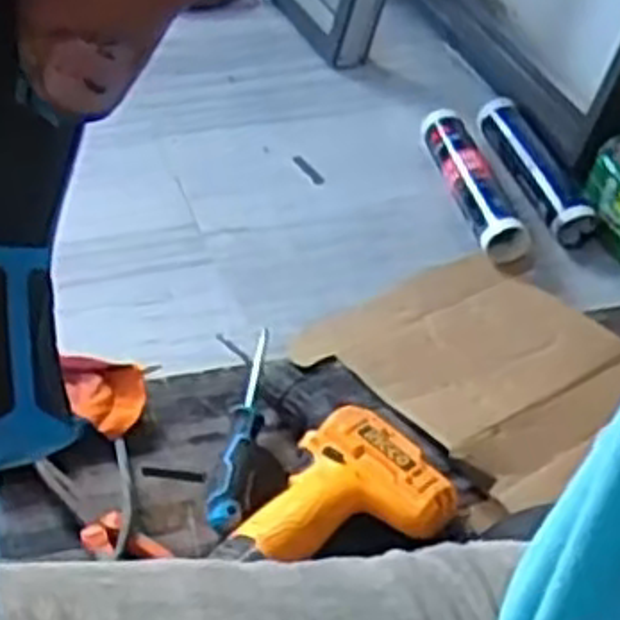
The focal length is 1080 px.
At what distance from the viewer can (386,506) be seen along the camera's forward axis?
81.4 centimetres

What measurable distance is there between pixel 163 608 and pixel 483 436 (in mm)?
623

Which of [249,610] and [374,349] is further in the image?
[374,349]

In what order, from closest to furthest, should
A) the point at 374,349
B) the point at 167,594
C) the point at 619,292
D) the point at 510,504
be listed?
the point at 167,594 → the point at 510,504 → the point at 374,349 → the point at 619,292

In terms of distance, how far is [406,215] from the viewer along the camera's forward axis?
1.15 m

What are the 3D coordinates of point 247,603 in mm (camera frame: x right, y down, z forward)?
(-19, 89, 328)

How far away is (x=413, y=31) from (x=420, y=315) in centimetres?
51.7

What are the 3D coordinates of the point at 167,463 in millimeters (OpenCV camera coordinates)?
(-115, 124, 861)

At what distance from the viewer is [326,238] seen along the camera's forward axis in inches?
43.13

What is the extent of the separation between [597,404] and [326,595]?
652 millimetres

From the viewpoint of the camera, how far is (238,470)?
0.83 m

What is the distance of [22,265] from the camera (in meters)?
0.16

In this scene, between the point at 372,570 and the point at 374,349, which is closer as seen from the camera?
the point at 372,570

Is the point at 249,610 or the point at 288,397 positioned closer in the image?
the point at 249,610

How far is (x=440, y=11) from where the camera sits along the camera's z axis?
143.2cm

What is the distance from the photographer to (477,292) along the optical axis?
3.489 ft

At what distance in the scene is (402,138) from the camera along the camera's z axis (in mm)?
1240

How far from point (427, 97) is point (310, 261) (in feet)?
1.11

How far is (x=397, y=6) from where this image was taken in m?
1.41

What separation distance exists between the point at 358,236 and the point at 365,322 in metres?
0.12

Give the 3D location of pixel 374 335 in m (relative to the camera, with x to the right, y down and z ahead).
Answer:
(0.059, 0.023, 1.010)

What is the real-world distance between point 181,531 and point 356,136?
56.1 cm

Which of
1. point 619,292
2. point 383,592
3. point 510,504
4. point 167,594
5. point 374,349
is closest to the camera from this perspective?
point 167,594
